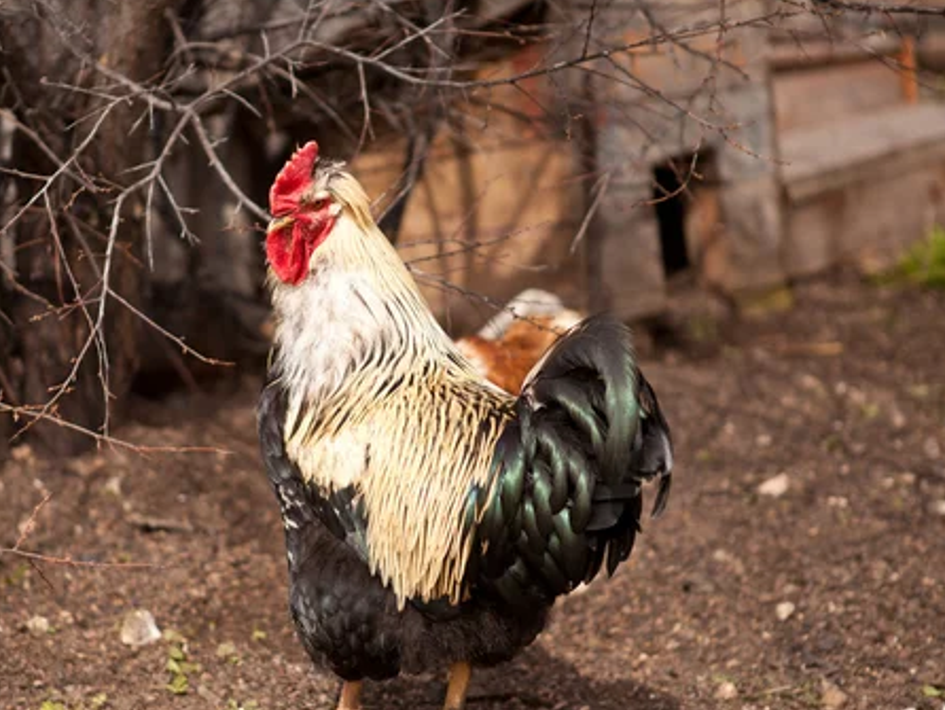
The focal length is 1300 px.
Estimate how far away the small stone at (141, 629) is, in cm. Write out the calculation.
Edges: (119, 634), (163, 634)
Real span ~ 16.0 cm
Apparent span = 163 - 119 = 44 px
Distance from the camera = focal length * real span / apparent span = 1300 * 16.0 / 44 = 472.7 cm
